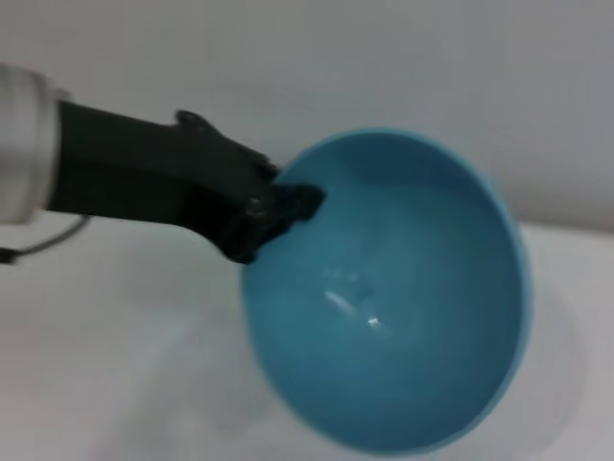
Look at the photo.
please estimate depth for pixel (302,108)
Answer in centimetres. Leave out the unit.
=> 48.9
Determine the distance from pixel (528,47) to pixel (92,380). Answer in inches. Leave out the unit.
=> 15.3
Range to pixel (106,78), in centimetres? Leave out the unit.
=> 53.7
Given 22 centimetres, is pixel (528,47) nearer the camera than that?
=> no
